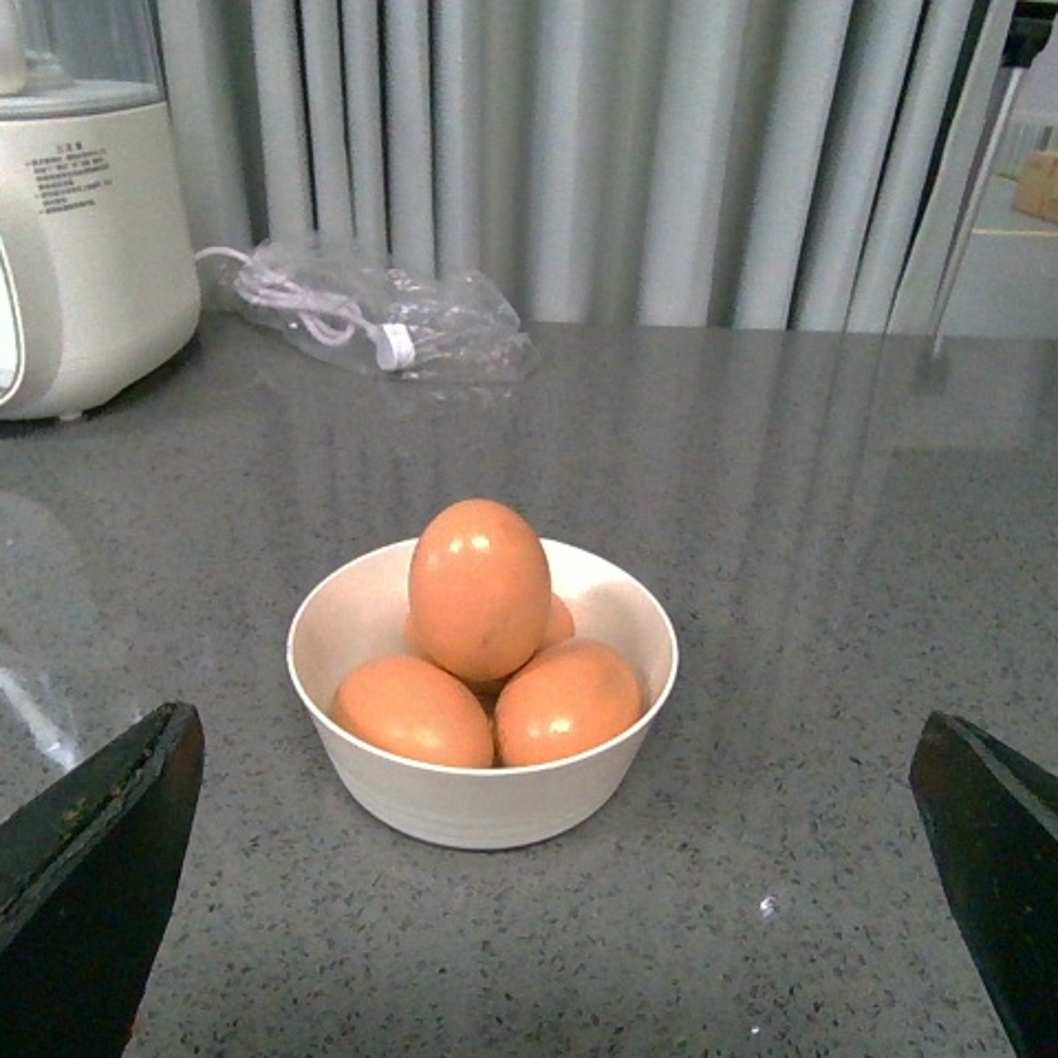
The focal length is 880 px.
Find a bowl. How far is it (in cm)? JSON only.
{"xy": [347, 622], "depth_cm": 29.6}
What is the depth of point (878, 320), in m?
0.707
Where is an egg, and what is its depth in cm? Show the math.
Pixel: (576, 695)
Edge pixels: (494, 722), (636, 675)
Span in the image = √((636 − 494)² + (722 − 675)²) = 150 px
Actual span ≈ 4.5 cm
Distance from the camera = focal length × actual span / span in the image = 880 × 4.5 / 150 = 26.4 cm
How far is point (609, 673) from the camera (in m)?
0.259
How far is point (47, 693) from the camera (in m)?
0.316
